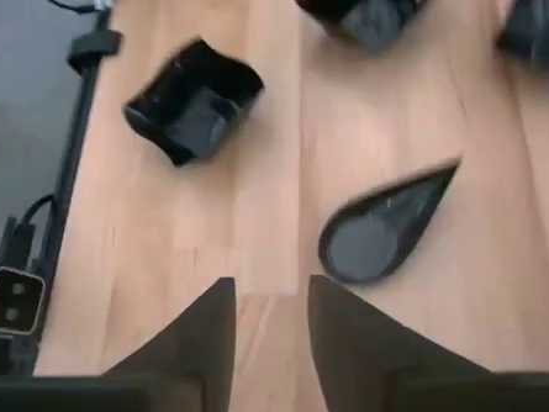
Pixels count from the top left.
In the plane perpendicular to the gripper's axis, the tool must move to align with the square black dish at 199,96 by 0.037 m to the left and 0.040 m up.
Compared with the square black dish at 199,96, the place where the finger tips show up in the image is lower.
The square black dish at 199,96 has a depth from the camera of 0.292 m.
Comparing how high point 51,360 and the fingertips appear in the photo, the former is lower.
